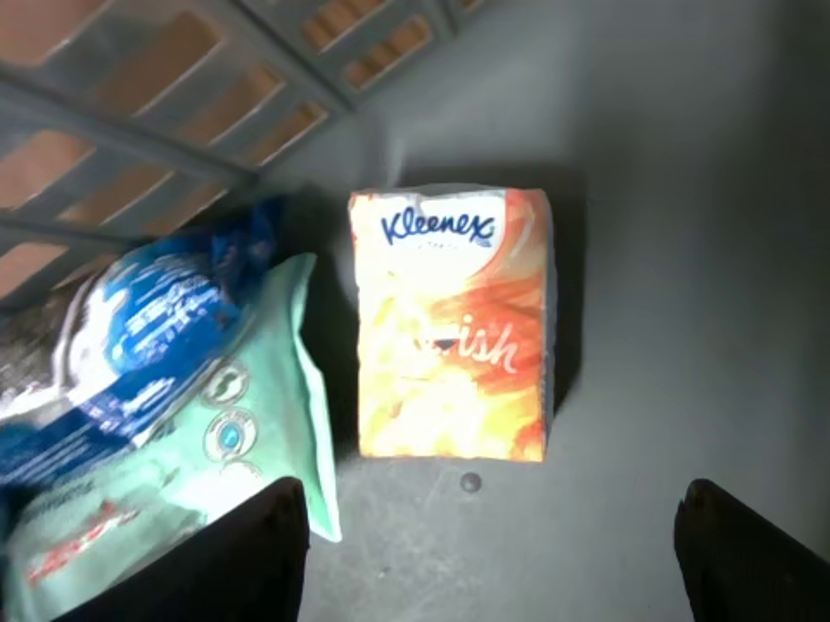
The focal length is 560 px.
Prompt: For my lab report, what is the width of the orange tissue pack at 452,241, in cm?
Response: approx. 5.3 cm

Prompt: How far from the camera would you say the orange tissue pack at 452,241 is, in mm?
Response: approx. 149 mm

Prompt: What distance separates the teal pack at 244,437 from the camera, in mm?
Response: approx. 151 mm

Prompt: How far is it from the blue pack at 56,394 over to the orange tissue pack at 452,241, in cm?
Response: approx. 10.8 cm

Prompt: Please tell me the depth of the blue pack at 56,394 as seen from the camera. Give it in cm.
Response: approx. 14.1 cm

